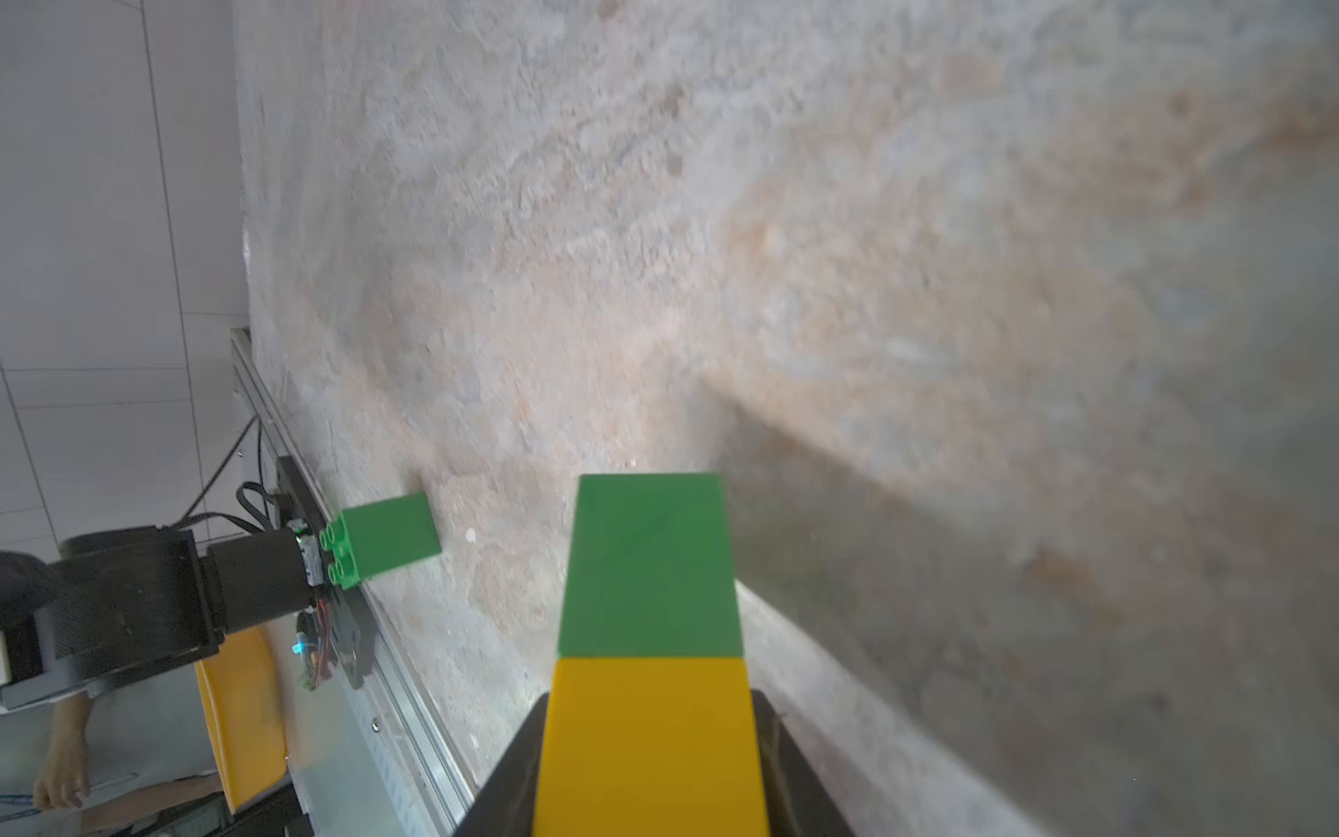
> To close the gap between the yellow brick at x=621, y=704 and the small green brick at x=379, y=536 by moving only the small green brick at x=379, y=536, which way should the arm slide it in the image, left or right?
A: left
B: right
B
> Compared with the yellow brick at x=621, y=704, which side edge of the frame is the small green brick at x=379, y=536 farther from, left or right?
A: left
B: right
B
> Moving straight at a fixed speed, which of the small green brick at x=379, y=536 or the yellow brick at x=621, y=704 would take the camera fewer seconds to touch?
A: the small green brick
B: the yellow brick
B
> If a depth map placed the yellow brick at x=621, y=704 at the distance where the small green brick at x=379, y=536 really is, would the mapped distance for the yellow brick at x=621, y=704 be too high or too low?
A: too low
B: too high
B
